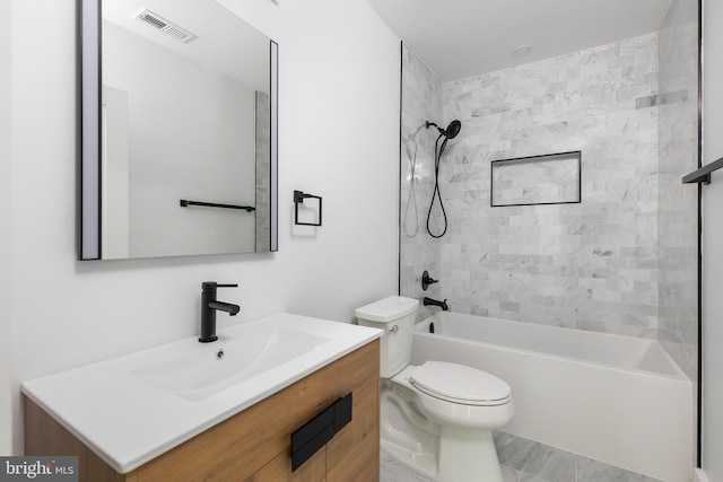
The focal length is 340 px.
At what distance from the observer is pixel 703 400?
1.48 meters

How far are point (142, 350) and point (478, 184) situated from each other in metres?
2.52

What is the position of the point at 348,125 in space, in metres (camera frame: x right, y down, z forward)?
(-0.07, -0.62, 1.85)

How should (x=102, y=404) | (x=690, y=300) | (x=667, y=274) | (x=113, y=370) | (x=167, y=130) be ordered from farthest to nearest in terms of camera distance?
(x=667, y=274) > (x=690, y=300) > (x=167, y=130) > (x=113, y=370) > (x=102, y=404)

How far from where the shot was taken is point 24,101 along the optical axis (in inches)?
30.4

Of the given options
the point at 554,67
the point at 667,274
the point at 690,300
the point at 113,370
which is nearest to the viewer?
the point at 113,370

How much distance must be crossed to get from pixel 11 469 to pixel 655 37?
11.5 ft

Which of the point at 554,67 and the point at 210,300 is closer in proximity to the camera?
the point at 210,300

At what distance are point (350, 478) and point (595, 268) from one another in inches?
85.8

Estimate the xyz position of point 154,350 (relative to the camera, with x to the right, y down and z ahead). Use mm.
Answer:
(-601, 318, 989)

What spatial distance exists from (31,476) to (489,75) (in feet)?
10.5

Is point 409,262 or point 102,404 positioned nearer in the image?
point 102,404

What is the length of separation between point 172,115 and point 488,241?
2355 mm

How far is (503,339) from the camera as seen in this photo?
2641 mm

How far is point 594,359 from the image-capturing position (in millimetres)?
2336

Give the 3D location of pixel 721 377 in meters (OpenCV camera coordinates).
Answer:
(1.36, 0.52, 1.29)

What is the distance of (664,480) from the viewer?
1.62 metres

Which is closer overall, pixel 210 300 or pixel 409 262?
pixel 210 300

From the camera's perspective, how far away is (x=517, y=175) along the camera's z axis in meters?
2.63

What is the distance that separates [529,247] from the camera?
259 cm

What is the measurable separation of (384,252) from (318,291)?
669 millimetres

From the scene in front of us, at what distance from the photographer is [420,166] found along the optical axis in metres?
2.62

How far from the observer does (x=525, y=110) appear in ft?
8.52
